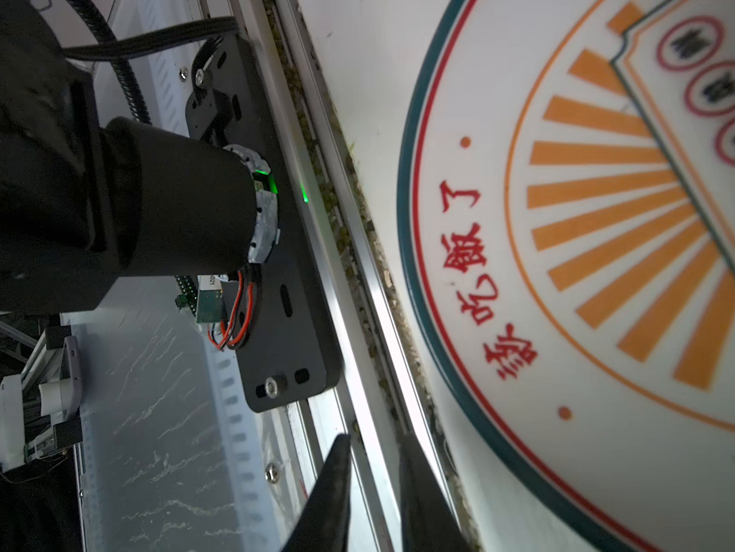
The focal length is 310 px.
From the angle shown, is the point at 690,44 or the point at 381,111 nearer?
the point at 690,44

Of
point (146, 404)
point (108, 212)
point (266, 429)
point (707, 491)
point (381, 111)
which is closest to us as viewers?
point (707, 491)

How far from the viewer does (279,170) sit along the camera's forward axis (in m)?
0.162

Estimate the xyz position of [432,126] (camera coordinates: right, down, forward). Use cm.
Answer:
(2.2, -4.8, 10.5)

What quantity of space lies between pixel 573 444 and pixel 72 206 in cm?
15.2

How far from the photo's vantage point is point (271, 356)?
16.3 cm

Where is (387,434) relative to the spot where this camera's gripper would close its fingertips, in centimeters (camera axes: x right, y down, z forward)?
(0.8, 1.6, 4.1)

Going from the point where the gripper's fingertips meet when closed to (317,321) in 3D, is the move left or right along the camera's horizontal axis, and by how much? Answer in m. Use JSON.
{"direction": "left", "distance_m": 0.024}

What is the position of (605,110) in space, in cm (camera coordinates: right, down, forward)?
(6.5, -4.3, 8.2)

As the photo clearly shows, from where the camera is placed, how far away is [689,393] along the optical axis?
73mm

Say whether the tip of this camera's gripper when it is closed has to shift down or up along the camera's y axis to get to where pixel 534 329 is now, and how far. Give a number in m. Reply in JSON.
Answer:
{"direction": "up", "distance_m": 0.034}

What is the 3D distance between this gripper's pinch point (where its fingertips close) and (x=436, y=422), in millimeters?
38

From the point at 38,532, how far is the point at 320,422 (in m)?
0.843

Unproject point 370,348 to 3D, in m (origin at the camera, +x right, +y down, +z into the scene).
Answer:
(0.002, 0.031, 0.144)

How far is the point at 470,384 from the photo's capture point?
96mm

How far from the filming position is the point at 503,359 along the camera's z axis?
0.094m

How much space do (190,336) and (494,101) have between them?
0.787ft

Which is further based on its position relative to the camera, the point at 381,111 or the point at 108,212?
the point at 381,111

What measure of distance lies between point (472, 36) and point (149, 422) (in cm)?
35.5

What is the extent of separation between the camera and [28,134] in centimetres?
8.4

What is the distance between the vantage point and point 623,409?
0.079 m

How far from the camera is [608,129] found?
8.2cm

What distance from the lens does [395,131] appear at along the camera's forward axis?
128 millimetres

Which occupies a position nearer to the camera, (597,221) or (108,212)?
(597,221)

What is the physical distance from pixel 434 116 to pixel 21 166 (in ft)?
0.378

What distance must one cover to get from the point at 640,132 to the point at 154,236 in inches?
6.34

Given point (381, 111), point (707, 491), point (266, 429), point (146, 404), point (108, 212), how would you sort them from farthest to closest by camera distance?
point (146, 404)
point (266, 429)
point (381, 111)
point (108, 212)
point (707, 491)
